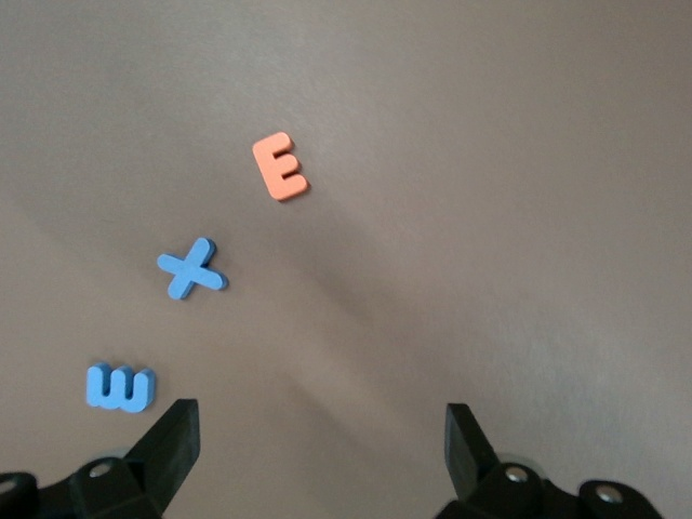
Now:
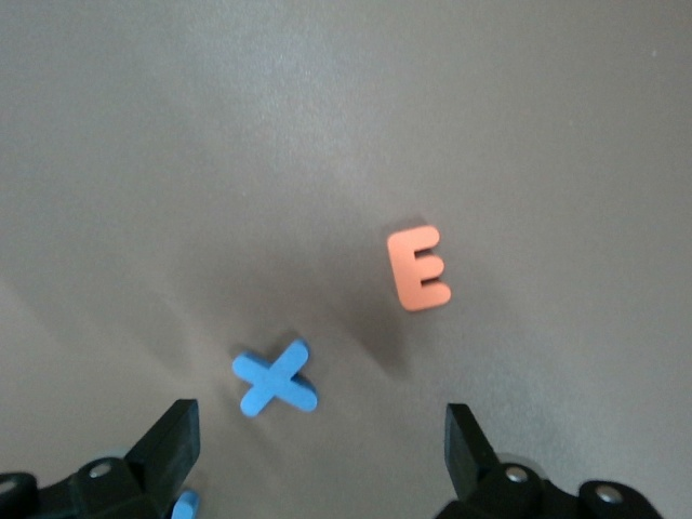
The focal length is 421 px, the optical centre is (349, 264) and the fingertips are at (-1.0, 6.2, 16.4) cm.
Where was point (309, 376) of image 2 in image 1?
[213, 261]
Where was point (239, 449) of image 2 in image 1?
[174, 327]
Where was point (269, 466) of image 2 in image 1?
[199, 339]
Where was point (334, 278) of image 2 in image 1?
[220, 183]
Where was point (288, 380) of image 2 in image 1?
[198, 266]
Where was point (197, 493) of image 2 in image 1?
[151, 370]
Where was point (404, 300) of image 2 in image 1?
[272, 190]
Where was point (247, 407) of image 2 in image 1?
[172, 292]
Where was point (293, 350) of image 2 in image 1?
[199, 244]
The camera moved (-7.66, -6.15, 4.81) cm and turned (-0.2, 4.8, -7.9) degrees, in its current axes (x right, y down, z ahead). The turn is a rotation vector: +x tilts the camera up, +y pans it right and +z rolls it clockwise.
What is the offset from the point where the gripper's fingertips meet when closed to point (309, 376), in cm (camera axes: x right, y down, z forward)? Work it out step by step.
Same point in image 1: (213, 261)
Lens distortion: small
Corrected for the turn = (213, 261) rotated by (0.2, -4.8, 7.9) degrees = (175, 238)
Disparity in y = 238 - 376 = -138 px
Pixels from centre = 238 - 264 = -26 px
Depth = (focal length * move down - pixels from centre * move ahead) / disparity = (421 * (-6.15) - (-26) * 4.81) / (-138) = (-2589.15 - (-125.06)) / (-138) = -2464.09 / (-138) = 17.9 cm
Right of the camera = (x - centre x) * depth / focal length = (309 - 349) * 17.9 / 421 = -1.7 cm
Down from the camera = (y - centre y) * depth / focal length = (376 - 264) * 17.9 / 421 = 4.8 cm
Offset = (right, down, depth) - fingertips = (-1.7, 4.8, 17.9) - (-1.0, 6.2, 16.4) = (-0.7, -1.4, 1.5) cm
If I closed now, would that point be between the fingertips? maybe
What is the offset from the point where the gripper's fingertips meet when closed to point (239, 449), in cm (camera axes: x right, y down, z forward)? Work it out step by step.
Same point in image 1: (174, 327)
Lens distortion: small
Corrected for the turn = (174, 327) rotated by (0.2, -4.8, 7.9) degrees = (124, 300)
Disparity in y = 300 - 449 = -149 px
Pixels from centre = 300 - 264 = 36 px
Depth = (focal length * move down - pixels from centre * move ahead) / disparity = (421 * (-6.15) - 36 * 4.81) / (-149) = (-2589.15 - 173.16) / (-149) = -2762.31 / (-149) = 18.5 cm
Right of the camera = (x - centre x) * depth / focal length = (239 - 349) * 18.5 / 421 = -4.8 cm
Down from the camera = (y - centre y) * depth / focal length = (449 - 264) * 18.5 / 421 = 8.1 cm
Offset = (right, down, depth) - fingertips = (-4.8, 8.1, 18.5) - (-1.0, 6.2, 16.4) = (-3.8, 1.9, 2.1) cm
If I closed now, would that point be between the fingertips? no
